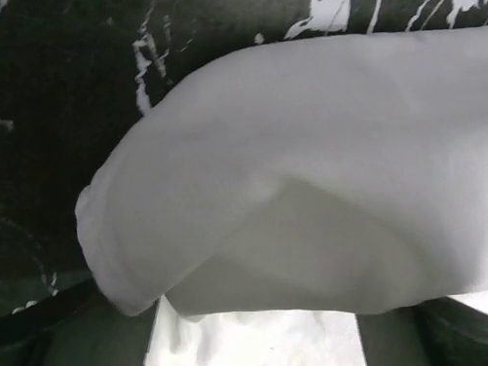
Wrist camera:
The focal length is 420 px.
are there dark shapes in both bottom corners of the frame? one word Yes
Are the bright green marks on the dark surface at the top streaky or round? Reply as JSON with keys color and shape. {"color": "white or pale grey, not bright green", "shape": "streaky"}
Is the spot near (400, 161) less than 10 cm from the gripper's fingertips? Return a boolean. true
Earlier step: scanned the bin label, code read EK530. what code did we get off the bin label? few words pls Bin label code EK530
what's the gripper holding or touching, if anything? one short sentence A plain whitish-grey piece of what looks like fabric is right by the fingers, but I can't tell for sure if it's gripped.
